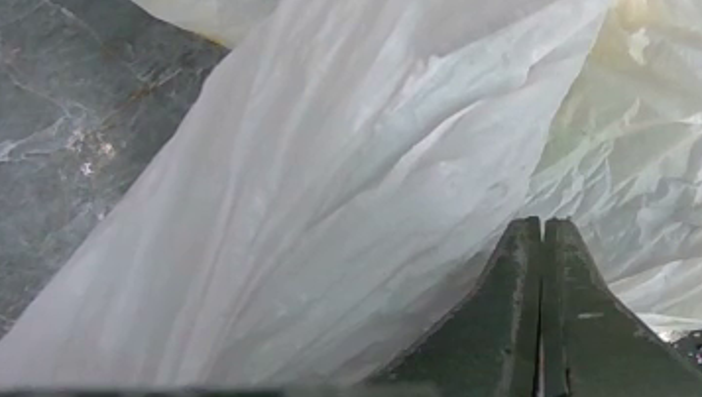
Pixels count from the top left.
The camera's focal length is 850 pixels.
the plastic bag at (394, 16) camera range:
0.125 m
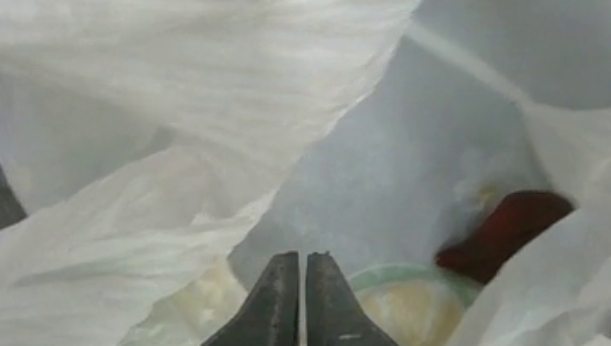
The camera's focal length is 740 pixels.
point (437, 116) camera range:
0.349 m
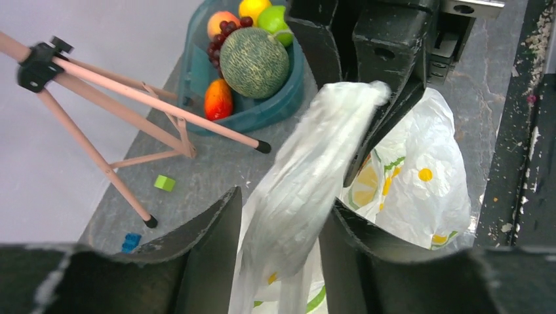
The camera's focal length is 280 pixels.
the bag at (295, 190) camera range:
0.109 m
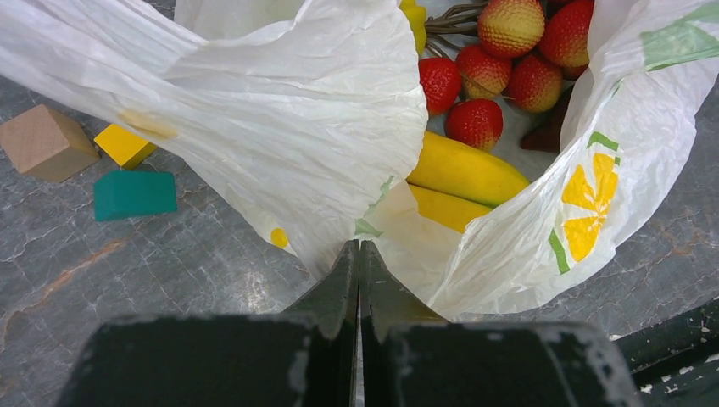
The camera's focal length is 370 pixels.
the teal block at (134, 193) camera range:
0.218 m
